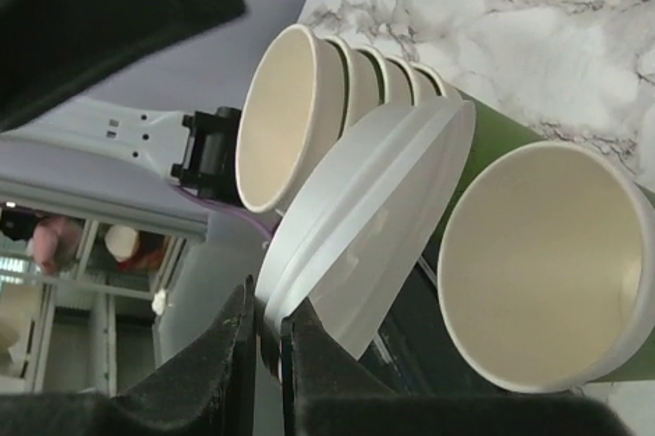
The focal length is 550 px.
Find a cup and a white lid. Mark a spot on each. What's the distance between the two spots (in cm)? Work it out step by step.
Cup: pixel (567, 273), depth ≈ 19.8 cm
White lid: pixel (354, 231), depth ≈ 13.0 cm
Gap in the image plane ≈ 8.7 cm
Depth gap = 19.8 − 13.0 = 6.8 cm
Total distance = √(gap in the image plane² + depth gap²) = √(8.7² + 6.8²) = 11.0 cm
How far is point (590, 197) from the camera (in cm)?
18.1
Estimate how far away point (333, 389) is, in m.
0.08
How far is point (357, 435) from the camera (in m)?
0.03
